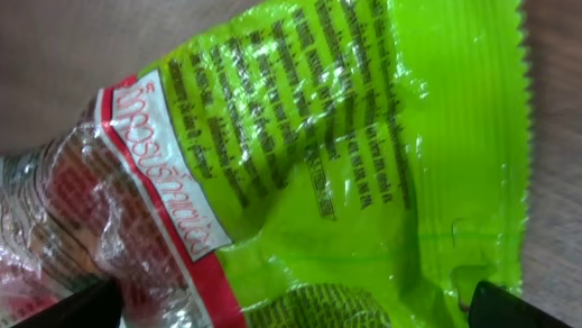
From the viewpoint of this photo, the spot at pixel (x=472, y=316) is 0.093m away.
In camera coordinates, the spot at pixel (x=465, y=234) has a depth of 0.087m.
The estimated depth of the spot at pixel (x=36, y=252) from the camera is 0.102m.
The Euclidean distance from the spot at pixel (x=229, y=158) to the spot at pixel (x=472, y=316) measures 0.074m.
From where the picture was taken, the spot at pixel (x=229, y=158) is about 0.087m away.
